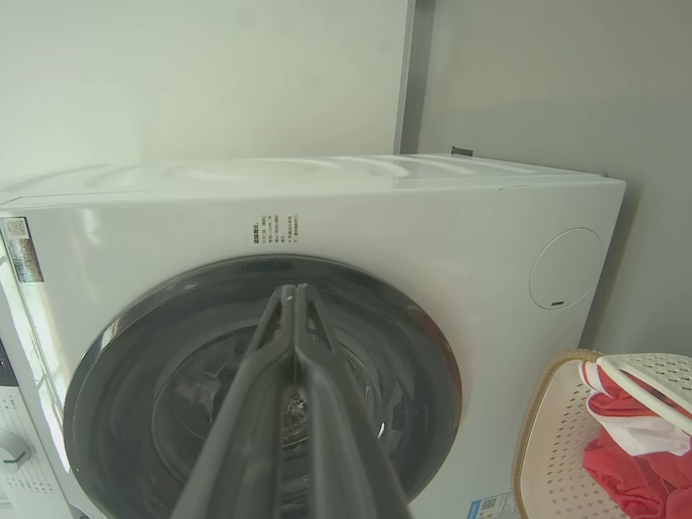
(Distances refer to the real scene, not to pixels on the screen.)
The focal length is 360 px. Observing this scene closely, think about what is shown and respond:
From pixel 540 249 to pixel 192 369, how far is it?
46.7cm

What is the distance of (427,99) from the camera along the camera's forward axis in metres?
1.025

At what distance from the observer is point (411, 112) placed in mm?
1023

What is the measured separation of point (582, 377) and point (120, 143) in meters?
1.017

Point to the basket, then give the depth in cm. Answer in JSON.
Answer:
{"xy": [559, 439], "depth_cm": 47.7}

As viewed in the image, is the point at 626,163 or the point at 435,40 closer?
the point at 626,163

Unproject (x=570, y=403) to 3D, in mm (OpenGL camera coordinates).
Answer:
(281, -181, -455)

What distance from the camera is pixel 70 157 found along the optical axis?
82.4 centimetres

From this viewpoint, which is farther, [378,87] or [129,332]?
[378,87]

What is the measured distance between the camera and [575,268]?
491mm

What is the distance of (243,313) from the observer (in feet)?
1.331

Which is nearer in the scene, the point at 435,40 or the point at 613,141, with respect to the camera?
the point at 613,141

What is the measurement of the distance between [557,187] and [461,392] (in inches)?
11.23

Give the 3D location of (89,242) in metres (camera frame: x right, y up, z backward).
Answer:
(-0.262, 0.018, -0.342)

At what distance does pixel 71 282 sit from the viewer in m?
0.348

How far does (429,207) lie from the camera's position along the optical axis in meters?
0.420

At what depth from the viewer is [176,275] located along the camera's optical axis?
371 mm

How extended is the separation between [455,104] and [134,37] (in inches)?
29.69
